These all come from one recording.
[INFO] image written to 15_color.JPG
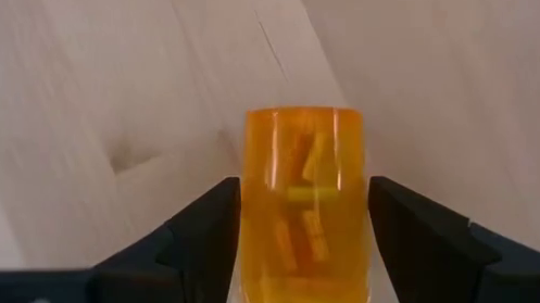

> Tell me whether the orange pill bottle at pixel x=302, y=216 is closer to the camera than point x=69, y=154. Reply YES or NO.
YES
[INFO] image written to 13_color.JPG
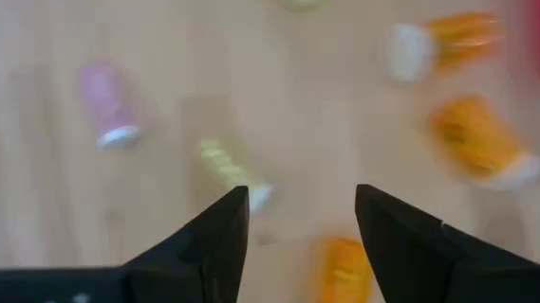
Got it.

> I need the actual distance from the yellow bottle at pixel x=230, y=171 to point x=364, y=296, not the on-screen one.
14.4 cm
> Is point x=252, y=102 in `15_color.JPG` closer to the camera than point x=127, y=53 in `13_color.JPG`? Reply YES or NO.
YES
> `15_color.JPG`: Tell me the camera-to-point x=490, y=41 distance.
14.1 cm
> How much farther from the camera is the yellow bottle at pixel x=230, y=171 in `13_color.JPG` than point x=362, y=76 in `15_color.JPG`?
11.3 cm
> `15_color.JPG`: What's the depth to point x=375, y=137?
14.4 cm
